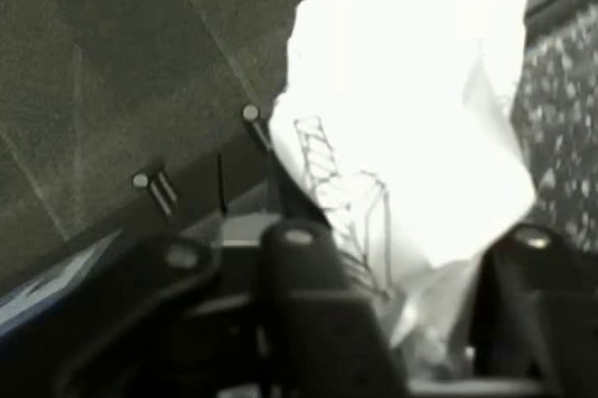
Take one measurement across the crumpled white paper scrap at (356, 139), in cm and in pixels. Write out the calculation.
Physical size ≈ 4.1 cm
Endpoints: (269, 137), (519, 144)
Apparent size = √((519 - 269)² + (144 - 137)²) = 250 px
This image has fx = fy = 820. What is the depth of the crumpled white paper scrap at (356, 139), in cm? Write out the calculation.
Depth = focal length · physical size / apparent size = 820 · 4.1 / 250 = 13.4 cm
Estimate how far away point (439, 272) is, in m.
0.130
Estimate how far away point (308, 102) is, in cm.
14.4
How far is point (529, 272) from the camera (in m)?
0.117
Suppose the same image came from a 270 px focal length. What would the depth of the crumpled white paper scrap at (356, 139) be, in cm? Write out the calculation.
Depth = focal length · physical size / apparent size = 270 · 4.1 / 250 = 4.4 cm
